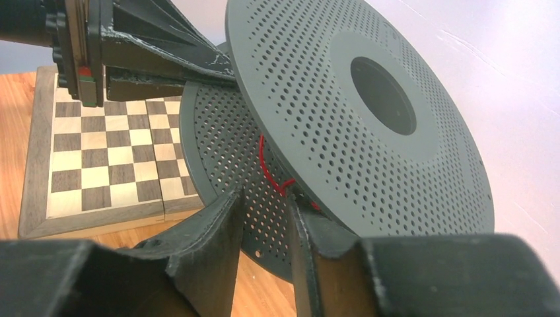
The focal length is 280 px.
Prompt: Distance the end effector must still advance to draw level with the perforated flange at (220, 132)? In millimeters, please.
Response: 31 mm

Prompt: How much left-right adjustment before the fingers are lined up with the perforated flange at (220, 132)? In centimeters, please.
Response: left: 2.6 cm

